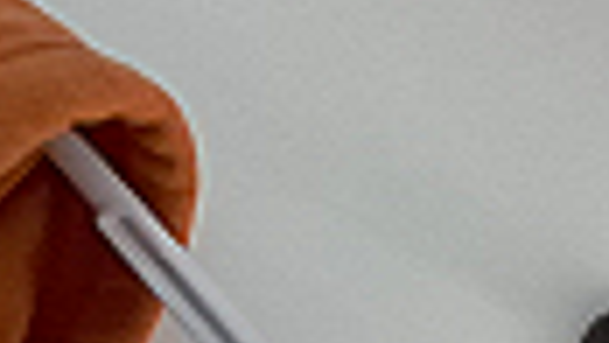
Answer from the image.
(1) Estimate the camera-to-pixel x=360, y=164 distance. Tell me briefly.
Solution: About 0.210 m from the camera.
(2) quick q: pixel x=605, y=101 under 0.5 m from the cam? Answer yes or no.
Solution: yes
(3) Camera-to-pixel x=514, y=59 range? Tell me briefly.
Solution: Looks like 0.240 m.
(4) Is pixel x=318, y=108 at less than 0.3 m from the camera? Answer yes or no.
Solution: yes
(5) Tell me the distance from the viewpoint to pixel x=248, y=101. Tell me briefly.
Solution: Roughly 0.212 m from the viewpoint.
